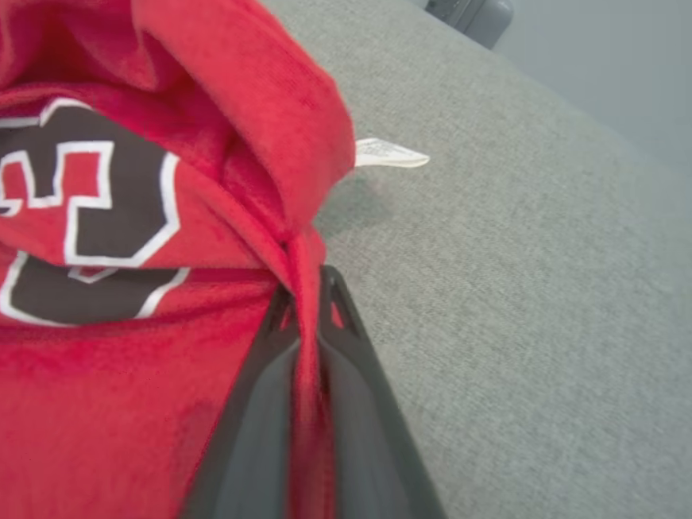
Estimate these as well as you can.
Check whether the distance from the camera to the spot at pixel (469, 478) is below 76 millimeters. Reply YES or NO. NO
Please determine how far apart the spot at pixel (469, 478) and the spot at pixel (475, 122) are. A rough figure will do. 158 millimeters
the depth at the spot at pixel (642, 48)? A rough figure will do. 458 millimeters
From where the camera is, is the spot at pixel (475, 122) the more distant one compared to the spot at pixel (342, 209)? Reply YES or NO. YES
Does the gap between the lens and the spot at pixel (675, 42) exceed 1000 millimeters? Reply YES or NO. NO
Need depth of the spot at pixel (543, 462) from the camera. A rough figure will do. 146 millimeters
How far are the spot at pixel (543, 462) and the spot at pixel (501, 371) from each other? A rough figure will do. 33 millimeters
